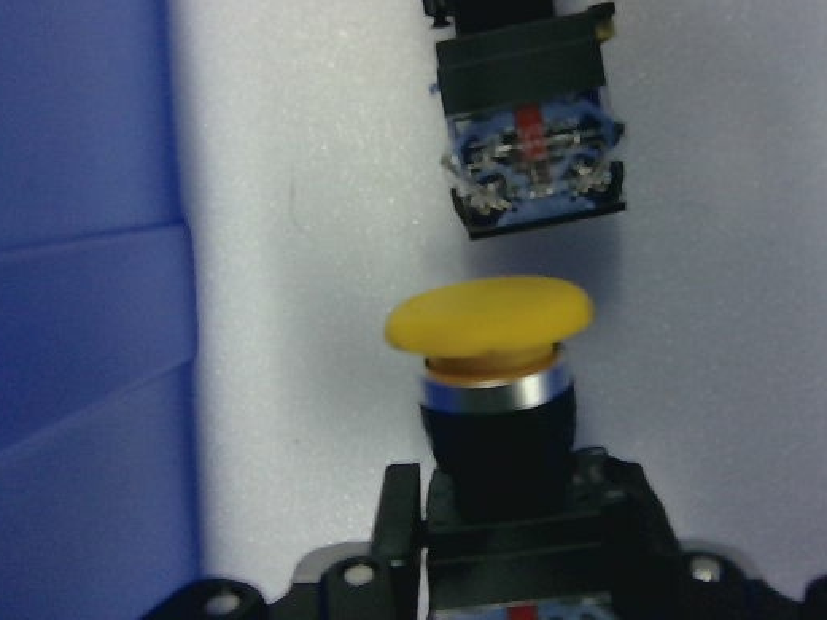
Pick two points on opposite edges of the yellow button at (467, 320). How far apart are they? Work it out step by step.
Real span ≈ 3.9 cm
Edges: (388, 320), (590, 320)
Span in pixels = 590 - 388 = 202 px
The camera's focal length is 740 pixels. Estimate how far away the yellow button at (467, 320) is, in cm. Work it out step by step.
Distance from the camera = focal length × real span / span in pixels = 740 × 3.9 / 202 = 14.3 cm
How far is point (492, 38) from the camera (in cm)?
14.2
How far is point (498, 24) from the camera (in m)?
0.146
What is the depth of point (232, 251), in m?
0.177
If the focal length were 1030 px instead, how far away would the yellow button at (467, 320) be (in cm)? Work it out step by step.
Distance from the camera = focal length × real span / span in pixels = 1030 × 3.9 / 202 = 19.9 cm
